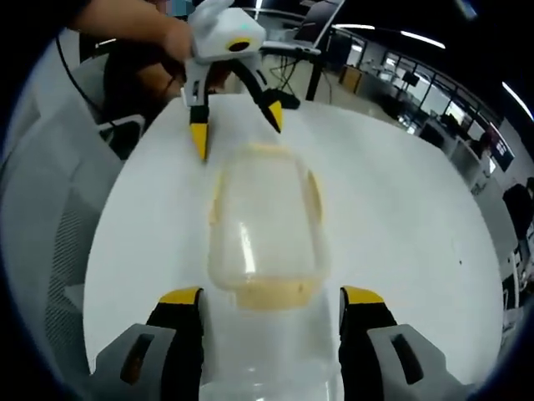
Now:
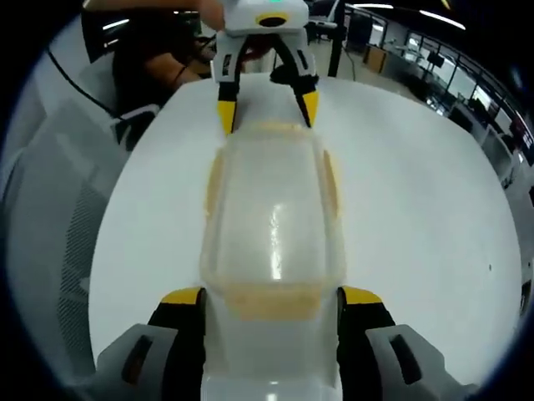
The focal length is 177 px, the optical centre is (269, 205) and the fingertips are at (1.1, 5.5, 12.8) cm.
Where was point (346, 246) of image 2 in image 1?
[330, 247]
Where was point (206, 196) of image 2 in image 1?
[213, 207]
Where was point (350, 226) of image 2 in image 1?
[332, 231]
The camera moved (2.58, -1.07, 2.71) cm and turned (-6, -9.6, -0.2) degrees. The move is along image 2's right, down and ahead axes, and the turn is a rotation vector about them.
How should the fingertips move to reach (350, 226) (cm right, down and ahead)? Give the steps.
Match in image 1: (332, 231)
Lens distortion: too large to triangulate
Depth by eye ~ 14.7 cm
Right of the camera ~ 7.3 cm
Down from the camera ~ 1.9 cm
Offset = (right, down, depth) - fingertips = (7.3, 1.9, 14.7) - (1.1, 5.5, 12.8) = (6.2, -3.6, 1.9) cm
Is that point where the fingertips would close? no
